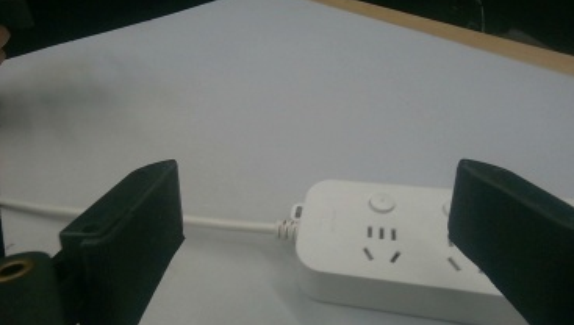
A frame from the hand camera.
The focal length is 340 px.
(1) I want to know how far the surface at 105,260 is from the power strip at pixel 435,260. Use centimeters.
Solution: 15.9
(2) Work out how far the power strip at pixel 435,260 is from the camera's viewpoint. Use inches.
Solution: 6.8
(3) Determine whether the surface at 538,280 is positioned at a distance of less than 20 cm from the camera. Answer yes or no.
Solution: Yes.
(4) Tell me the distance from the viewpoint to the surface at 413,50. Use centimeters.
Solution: 42.4
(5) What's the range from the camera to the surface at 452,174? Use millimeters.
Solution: 260
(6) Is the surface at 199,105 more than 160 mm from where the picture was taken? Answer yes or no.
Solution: Yes.
